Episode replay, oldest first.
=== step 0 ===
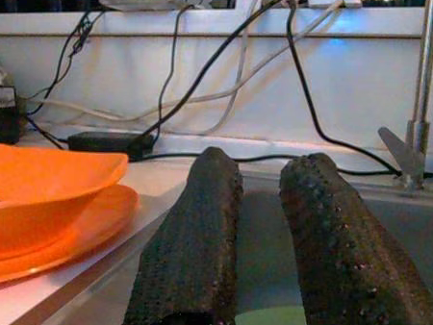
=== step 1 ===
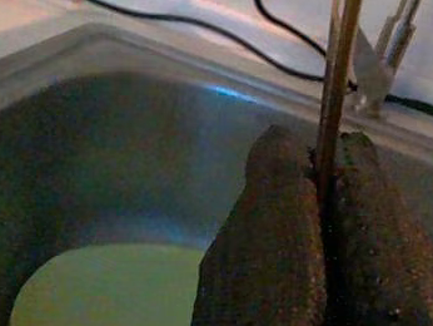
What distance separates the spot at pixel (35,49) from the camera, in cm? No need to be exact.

38 centimeters

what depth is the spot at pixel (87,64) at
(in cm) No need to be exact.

38 centimeters

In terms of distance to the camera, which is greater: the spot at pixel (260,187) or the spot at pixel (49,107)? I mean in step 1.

the spot at pixel (49,107)

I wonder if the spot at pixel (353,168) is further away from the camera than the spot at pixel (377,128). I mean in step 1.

no

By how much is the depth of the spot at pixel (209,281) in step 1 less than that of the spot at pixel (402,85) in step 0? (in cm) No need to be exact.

44 centimeters

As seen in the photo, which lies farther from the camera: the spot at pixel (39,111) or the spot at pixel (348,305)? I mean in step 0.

the spot at pixel (39,111)

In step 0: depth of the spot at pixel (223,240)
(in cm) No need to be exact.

7 centimeters

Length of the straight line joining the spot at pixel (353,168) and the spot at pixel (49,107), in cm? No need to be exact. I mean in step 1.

30 centimeters

